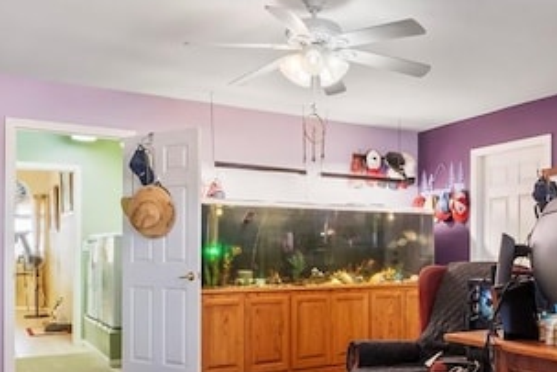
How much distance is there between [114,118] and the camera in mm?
4958

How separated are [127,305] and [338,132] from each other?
264 centimetres

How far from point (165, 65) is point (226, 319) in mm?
1998

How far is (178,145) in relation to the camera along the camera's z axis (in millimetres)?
4690

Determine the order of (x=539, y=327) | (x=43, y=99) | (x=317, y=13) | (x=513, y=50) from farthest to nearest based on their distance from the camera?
(x=43, y=99) > (x=513, y=50) > (x=317, y=13) > (x=539, y=327)

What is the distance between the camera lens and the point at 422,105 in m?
5.20

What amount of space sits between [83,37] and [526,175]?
12.4ft

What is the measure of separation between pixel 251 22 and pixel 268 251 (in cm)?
234

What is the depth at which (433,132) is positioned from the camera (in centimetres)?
616

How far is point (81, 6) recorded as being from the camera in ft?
10.7

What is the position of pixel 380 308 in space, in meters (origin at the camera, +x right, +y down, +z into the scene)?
(0.97, 1.17, 5.23)

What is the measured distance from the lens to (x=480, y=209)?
5.52 meters

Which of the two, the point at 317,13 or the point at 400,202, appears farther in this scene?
the point at 400,202

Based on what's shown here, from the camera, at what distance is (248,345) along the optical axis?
15.2 feet

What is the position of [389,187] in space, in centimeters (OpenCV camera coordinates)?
(122, 3, 613)

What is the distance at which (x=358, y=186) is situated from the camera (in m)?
5.93

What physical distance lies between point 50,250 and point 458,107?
6.33 meters

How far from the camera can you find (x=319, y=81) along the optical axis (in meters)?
3.13

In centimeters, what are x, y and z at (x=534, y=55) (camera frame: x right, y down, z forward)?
(174, -87, 382)

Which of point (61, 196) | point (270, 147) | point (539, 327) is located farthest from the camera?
point (61, 196)

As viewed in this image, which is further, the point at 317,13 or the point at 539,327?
the point at 317,13

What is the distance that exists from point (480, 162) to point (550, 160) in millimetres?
875

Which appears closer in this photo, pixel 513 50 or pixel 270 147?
pixel 513 50
